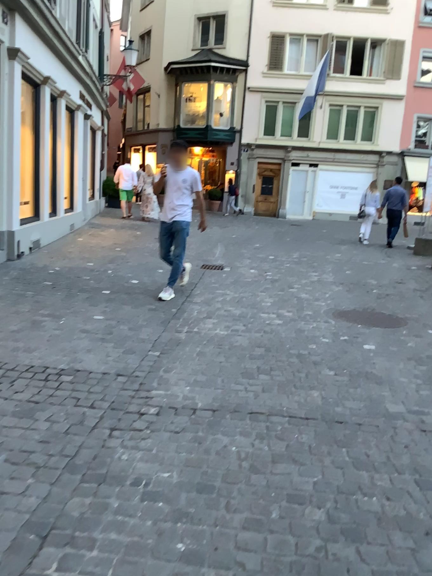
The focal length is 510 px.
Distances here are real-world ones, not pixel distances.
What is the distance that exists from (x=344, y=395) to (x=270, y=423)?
0.69m

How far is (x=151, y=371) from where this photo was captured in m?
3.53

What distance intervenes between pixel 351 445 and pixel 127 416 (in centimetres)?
121

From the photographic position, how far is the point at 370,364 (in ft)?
12.7

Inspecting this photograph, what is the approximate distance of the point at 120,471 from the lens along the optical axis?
230 centimetres

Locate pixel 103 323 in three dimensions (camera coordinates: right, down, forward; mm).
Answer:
(-995, 317, 4502)

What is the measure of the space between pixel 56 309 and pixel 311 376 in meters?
2.51

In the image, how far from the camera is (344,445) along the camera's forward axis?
2624mm

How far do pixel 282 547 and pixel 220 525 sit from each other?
247 millimetres

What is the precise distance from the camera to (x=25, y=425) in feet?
8.63

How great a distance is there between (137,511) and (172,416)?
858mm

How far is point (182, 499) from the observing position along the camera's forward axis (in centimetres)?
211

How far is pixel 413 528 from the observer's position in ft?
6.62

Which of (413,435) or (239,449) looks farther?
(413,435)

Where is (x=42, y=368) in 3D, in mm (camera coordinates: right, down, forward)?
(-1164, 542, 3394)

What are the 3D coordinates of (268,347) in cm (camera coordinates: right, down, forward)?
(42, 48, 414)

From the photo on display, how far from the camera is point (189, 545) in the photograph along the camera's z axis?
72.8 inches

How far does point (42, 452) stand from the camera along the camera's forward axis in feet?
7.90

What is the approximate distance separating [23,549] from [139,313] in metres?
3.18
